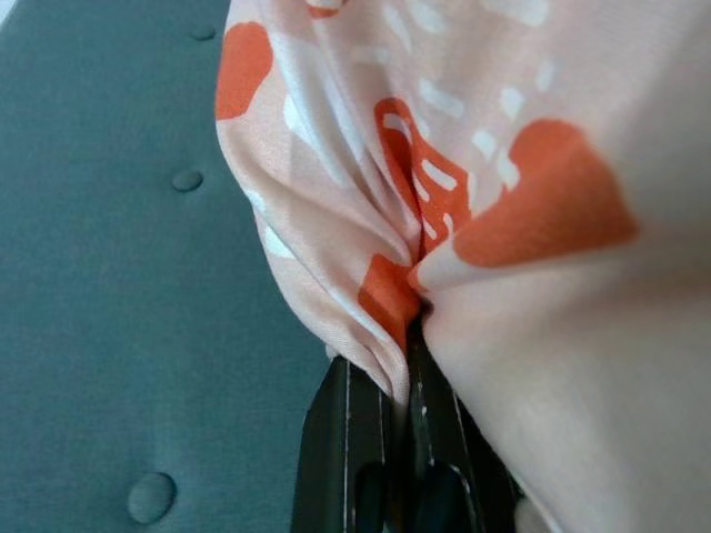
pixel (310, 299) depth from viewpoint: 8 centimeters
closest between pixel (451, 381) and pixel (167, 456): Pixel (451, 381)
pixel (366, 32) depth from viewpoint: 7 centimeters
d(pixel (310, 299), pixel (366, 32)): 5 centimeters
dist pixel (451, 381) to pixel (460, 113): 4 centimeters
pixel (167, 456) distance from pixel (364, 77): 22 centimeters
